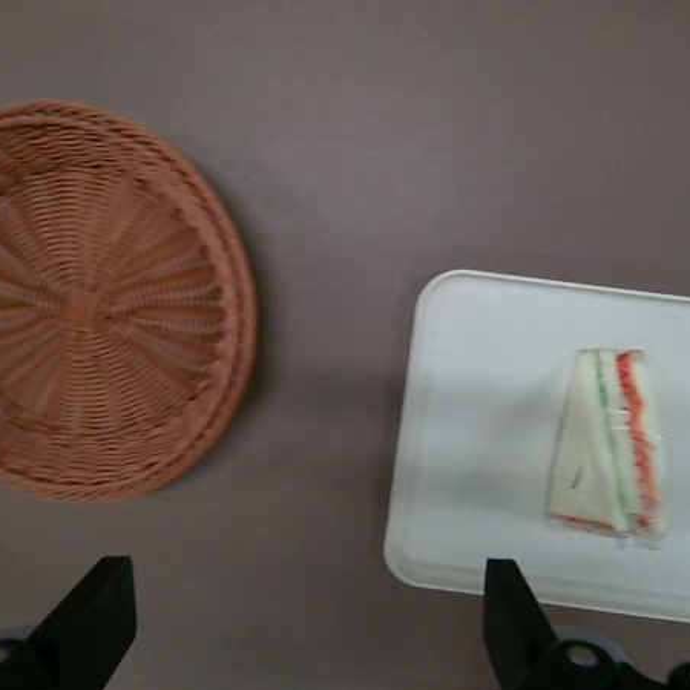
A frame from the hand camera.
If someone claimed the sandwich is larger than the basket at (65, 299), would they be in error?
Yes
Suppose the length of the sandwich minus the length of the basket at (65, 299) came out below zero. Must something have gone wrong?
No
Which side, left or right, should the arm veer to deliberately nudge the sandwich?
Right
